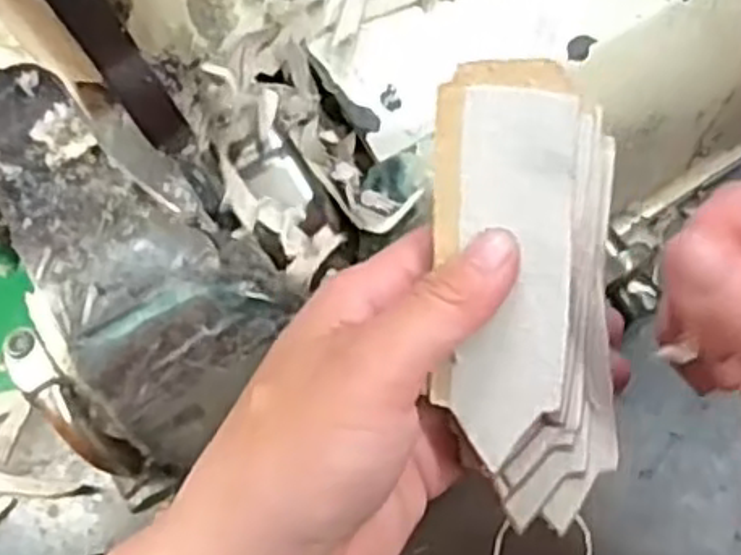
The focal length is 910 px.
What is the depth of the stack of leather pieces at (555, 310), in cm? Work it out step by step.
Endpoints: (519, 61), (522, 530)
Real size: about 13.1 cm
Size in pixels = sqrt((522 - 519)^2 + (530 - 61)^2) = 469 px
Distance from the camera = focal length * real size / size in pixels = 910 * 13.1 / 469 = 25.4 cm
